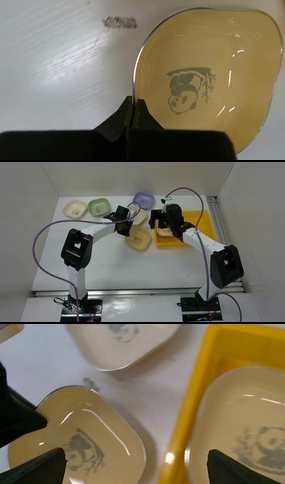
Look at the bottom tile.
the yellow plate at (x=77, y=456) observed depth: 0.319 meters.
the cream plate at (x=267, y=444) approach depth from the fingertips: 0.065 meters.
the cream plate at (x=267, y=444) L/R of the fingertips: Right.
